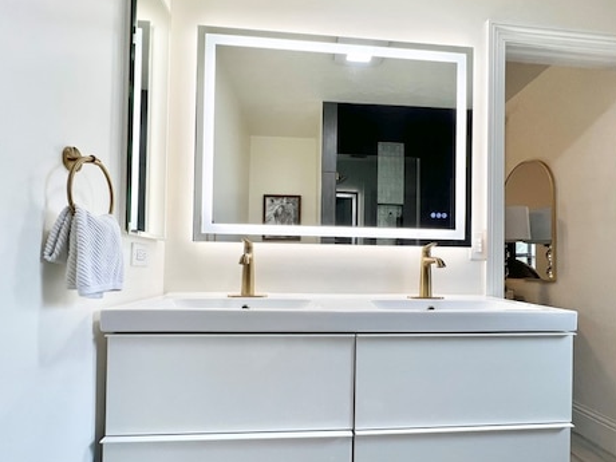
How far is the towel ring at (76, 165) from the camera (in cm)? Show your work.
Opposite edges: (65, 146), (73, 210)
True span ~ 14.7 cm
Span in pixels = sqrt((73 - 65)**2 + (210 - 146)**2) = 64 px
Focal length ~ 400 px
Depth = focal length * true span / span in pixels = 400 * 14.7 / 64 = 91.9 cm
